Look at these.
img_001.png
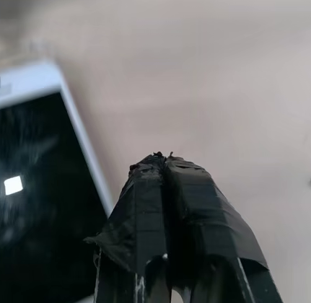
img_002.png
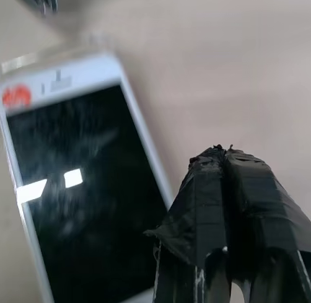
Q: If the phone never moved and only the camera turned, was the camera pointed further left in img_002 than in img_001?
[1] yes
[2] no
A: [1]
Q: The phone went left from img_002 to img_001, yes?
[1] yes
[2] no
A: [1]
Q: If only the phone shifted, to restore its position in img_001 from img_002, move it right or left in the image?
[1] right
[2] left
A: [2]
